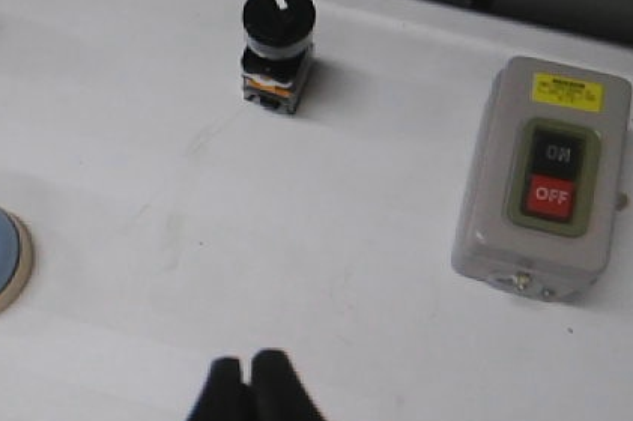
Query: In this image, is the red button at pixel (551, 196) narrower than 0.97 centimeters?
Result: nope
